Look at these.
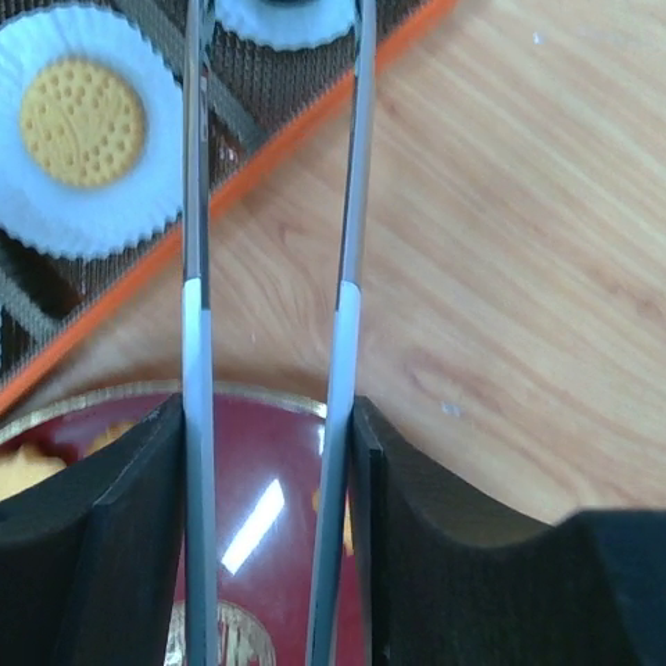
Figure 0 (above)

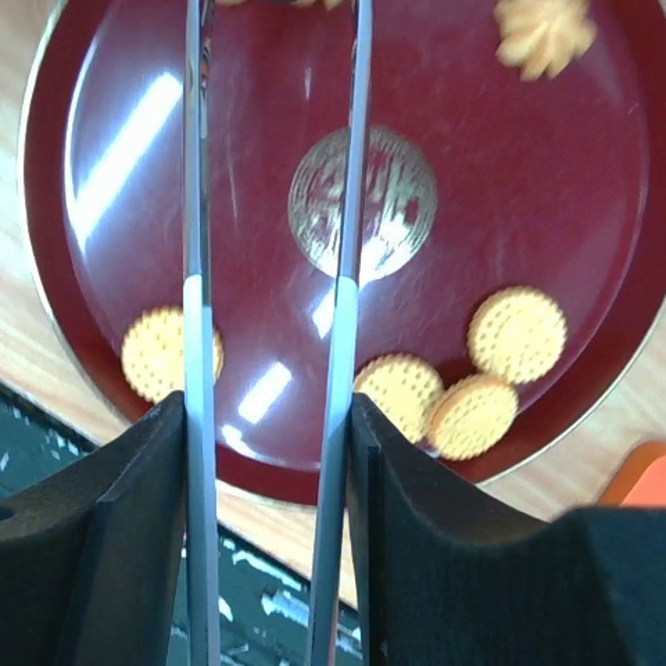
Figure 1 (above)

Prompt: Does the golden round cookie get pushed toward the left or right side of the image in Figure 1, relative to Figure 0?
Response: right

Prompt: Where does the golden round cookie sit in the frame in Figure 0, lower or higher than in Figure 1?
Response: higher

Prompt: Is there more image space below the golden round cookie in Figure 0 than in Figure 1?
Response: yes

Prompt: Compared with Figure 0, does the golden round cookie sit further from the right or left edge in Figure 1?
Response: left

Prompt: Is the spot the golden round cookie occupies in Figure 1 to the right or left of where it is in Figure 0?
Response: right

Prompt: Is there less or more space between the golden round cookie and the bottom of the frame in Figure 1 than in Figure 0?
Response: less

